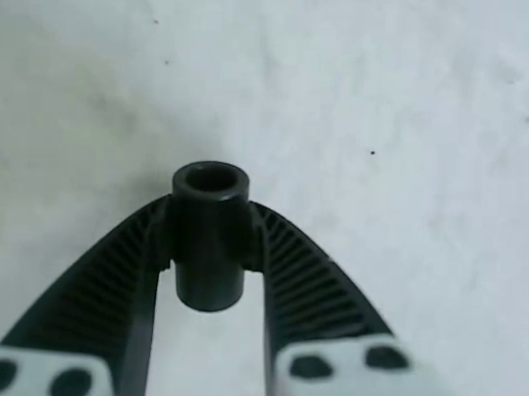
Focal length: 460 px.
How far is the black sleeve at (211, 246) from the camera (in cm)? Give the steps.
Physical size ≈ 4.2 cm
Opposite edges: (204, 161), (217, 311)
Size in the image = √((217 - 204)² + (311 - 161)²) = 151 px
Depth = focal length · physical size / size in the image = 460 · 4.2 / 151 = 12.8 cm
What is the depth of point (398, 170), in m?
0.153
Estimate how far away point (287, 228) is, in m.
0.117
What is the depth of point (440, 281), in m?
0.164
